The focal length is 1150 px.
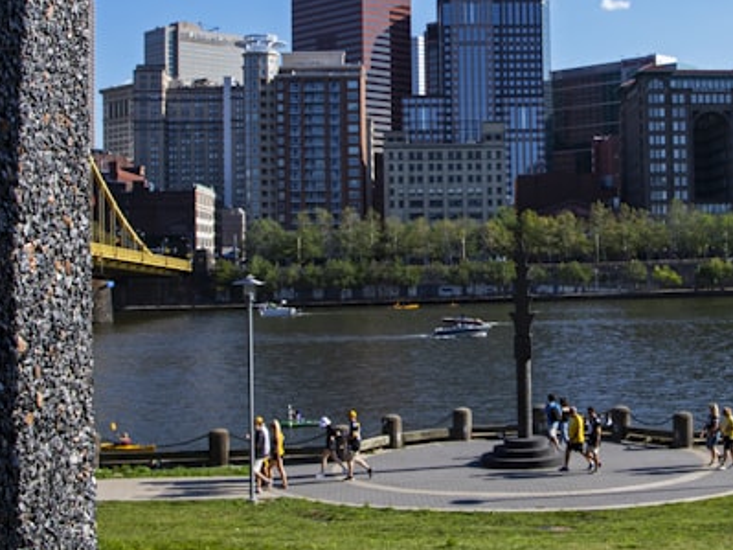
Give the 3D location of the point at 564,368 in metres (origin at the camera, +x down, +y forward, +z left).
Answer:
(3.53, 42.97, -7.50)

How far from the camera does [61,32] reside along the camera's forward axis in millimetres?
3792

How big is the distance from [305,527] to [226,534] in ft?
3.91

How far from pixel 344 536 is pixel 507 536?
2014mm

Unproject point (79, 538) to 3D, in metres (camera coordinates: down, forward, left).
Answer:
(0.81, 3.75, 0.87)

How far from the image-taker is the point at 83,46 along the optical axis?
3.92m

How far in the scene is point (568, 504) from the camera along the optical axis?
54.9 feet

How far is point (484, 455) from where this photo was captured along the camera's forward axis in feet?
70.6

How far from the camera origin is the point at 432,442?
79.2 ft

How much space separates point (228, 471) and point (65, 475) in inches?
717

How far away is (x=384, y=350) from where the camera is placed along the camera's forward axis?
2112 inches

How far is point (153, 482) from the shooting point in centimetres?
2012

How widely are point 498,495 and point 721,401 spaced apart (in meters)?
16.5

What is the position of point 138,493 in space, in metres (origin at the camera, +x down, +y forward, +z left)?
(3.40, 18.87, 3.48)

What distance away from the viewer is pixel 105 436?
92.8 ft

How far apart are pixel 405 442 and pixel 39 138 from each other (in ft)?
67.6

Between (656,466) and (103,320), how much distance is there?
209 ft

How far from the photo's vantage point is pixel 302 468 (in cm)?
2194
